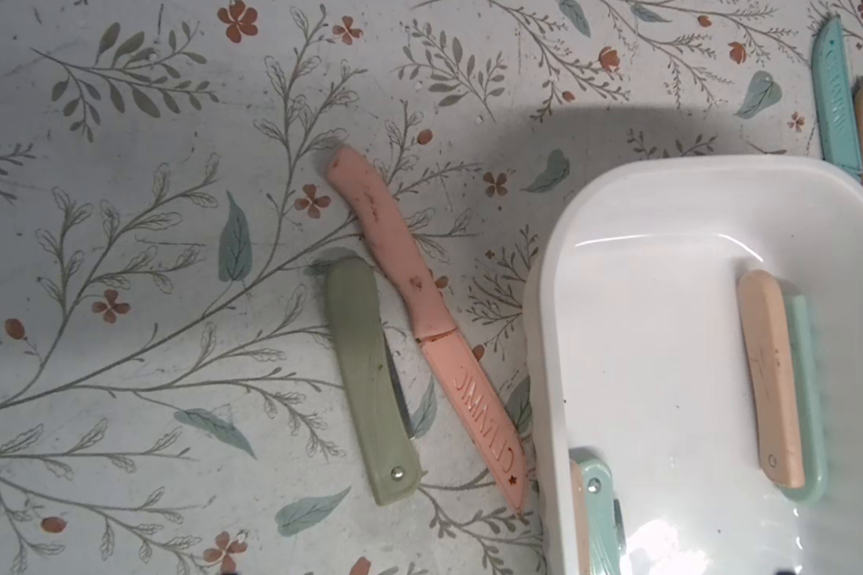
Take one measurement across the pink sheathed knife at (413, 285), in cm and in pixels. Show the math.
Physical size ≈ 16.3 cm
Edge pixels: (339, 149), (524, 488)
Size in the image = sqrt((524 - 339)^2 + (488 - 149)^2) = 386 px
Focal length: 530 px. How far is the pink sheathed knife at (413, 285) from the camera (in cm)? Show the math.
Distance from the camera = focal length * physical size / size in the image = 530 * 16.3 / 386 = 22.4 cm
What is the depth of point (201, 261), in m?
0.221
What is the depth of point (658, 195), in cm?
23.2
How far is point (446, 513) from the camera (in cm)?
23.8
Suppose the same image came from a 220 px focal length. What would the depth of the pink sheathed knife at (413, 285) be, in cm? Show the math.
Distance from the camera = focal length * physical size / size in the image = 220 * 16.3 / 386 = 9.3 cm
